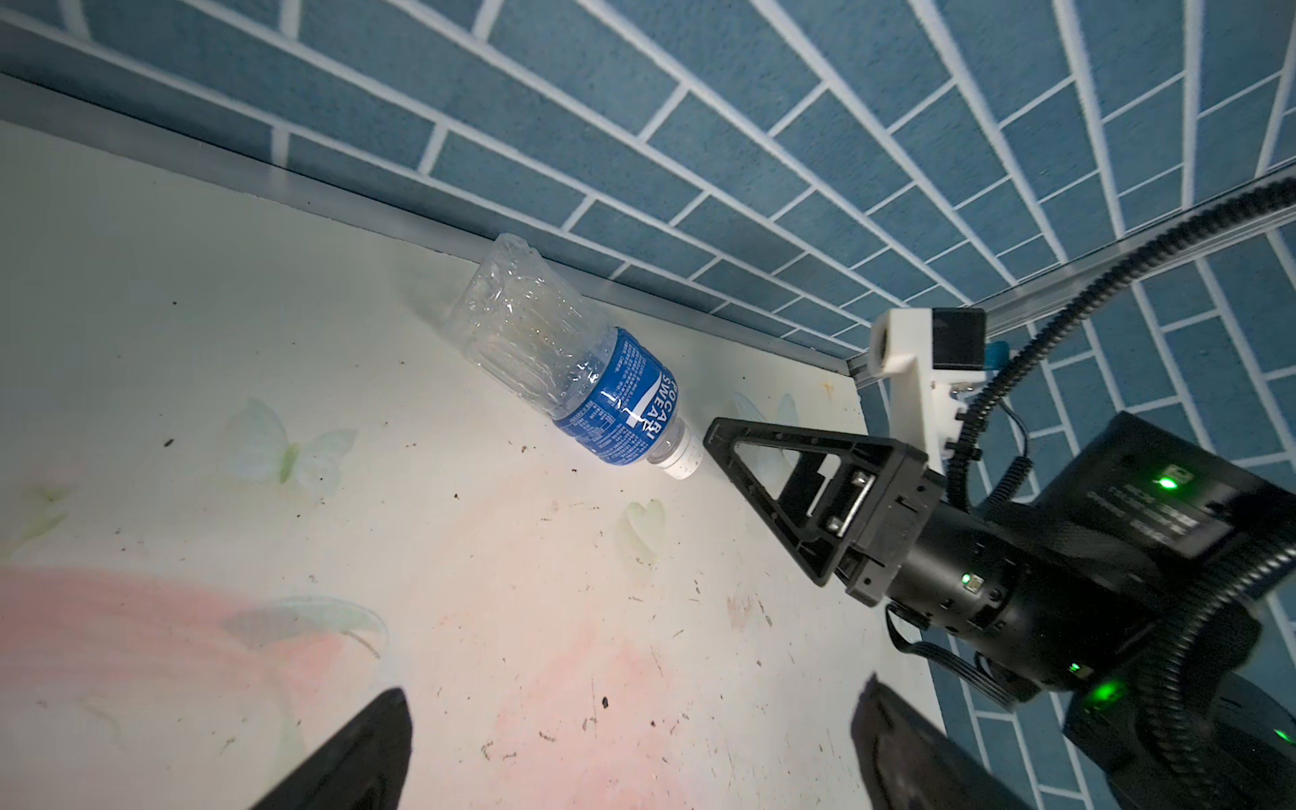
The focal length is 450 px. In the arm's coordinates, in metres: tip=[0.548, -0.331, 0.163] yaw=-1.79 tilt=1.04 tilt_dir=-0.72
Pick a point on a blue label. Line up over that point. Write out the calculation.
Blue label: pixel (623, 414)
Spot straight below the gripper: (410, 676)
Offset right in the picture ≈ 0.070 m
Offset up in the picture ≈ 0.116 m
Picture right, in the arm's axes = (cos(yaw), sin(yaw)) = (cos(-1.79), sin(-1.79)) = (-0.217, -0.976)
Picture up, in the arm's axes = (-sin(yaw), cos(yaw)) = (0.976, -0.217)
Move = offset right · picture right + offset up · picture up = 0.070 · (-0.217, -0.976) + 0.116 · (0.976, -0.217) = (0.098, -0.093) m
Goal = tip + move = (0.548, -0.331) + (0.098, -0.093) = (0.646, -0.424) m
Length of the move = √(0.098² + (-0.093)²) = 0.135 m
Lined up already (within 0.02 m)? 0.135 ≥ 0.02, so no
